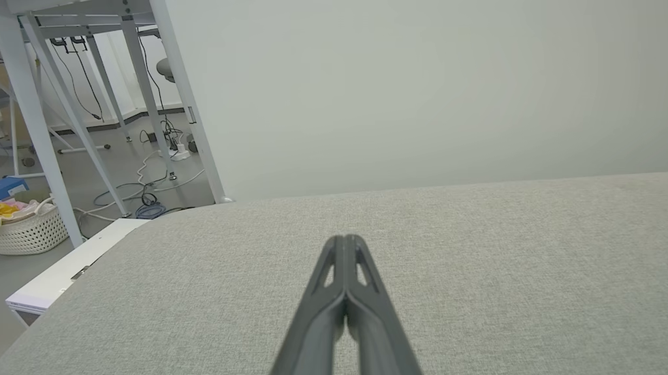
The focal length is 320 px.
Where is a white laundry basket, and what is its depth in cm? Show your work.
Pixel: (23, 228)
Edges: (18, 220), (34, 253)
Apparent span = √((34 - 18)² + (253 - 220)²) = 37 px
Physical span ≈ 12.9 cm
Distance = focal length × physical span / apparent span = 320 × 12.9 / 37 = 111.6 cm
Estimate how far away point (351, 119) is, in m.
0.640
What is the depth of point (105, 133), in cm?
248.2
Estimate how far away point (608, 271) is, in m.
0.267
